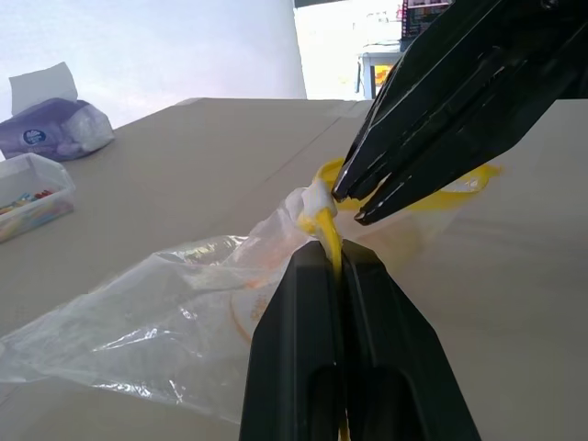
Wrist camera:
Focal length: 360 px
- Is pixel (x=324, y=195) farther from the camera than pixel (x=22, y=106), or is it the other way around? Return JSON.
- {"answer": "pixel (x=22, y=106)"}
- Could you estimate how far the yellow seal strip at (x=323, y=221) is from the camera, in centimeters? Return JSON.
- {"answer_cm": 8.5}
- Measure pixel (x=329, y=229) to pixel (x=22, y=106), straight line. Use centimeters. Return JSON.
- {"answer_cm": 71.5}
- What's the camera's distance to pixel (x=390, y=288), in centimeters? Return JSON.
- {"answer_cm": 7.2}
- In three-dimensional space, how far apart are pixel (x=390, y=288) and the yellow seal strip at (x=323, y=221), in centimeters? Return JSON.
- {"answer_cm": 2.2}
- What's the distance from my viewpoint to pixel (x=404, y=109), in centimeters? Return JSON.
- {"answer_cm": 8.5}
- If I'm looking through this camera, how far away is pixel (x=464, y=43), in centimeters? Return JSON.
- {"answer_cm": 8.2}
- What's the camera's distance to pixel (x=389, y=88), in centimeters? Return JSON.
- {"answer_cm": 8.6}
